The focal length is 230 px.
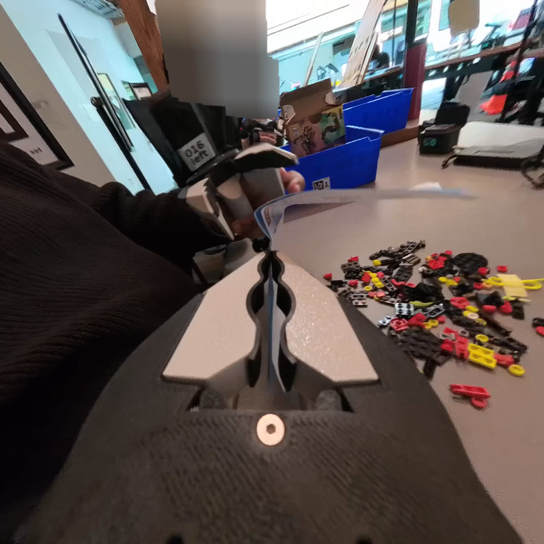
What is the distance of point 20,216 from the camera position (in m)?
0.23

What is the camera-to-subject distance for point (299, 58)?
16.051 feet

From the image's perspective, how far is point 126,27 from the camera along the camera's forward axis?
175.44 inches

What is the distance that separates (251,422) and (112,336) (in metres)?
0.20

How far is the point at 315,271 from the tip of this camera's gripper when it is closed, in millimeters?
203

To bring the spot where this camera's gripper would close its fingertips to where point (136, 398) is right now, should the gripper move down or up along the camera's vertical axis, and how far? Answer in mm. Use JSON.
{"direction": "down", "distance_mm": 47}

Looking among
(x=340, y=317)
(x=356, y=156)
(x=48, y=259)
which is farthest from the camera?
(x=356, y=156)

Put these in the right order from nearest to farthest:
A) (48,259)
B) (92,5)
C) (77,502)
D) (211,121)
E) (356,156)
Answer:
1. (77,502)
2. (48,259)
3. (211,121)
4. (356,156)
5. (92,5)

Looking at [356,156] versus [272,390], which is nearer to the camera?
[272,390]

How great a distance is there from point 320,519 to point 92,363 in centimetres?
21.7

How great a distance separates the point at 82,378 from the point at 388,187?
586mm

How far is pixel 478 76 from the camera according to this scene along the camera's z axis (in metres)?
2.42

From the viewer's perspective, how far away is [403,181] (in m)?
0.51

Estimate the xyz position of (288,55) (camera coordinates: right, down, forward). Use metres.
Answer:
(0.343, -4.623, 4.884)

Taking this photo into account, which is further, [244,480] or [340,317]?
[340,317]

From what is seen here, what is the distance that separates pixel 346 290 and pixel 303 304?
0.21 metres

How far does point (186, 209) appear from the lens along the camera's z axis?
352 mm

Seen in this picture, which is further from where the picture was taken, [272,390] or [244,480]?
[272,390]

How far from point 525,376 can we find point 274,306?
21.7cm

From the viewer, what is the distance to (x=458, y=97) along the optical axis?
100.99 inches

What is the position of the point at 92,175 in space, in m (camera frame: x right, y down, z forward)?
(-2.628, -1.406, 3.336)

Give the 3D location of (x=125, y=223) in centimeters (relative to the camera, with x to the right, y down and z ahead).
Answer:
(-23.4, -7.7, 36.6)

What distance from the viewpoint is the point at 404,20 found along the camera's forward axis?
3.94 m

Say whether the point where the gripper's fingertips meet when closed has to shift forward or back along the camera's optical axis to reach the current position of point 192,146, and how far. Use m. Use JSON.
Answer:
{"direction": "forward", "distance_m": 0.116}

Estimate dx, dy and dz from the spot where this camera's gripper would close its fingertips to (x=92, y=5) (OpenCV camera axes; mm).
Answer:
(-2948, -4355, 3590)

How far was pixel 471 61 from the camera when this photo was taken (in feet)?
6.27

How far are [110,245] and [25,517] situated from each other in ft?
0.84
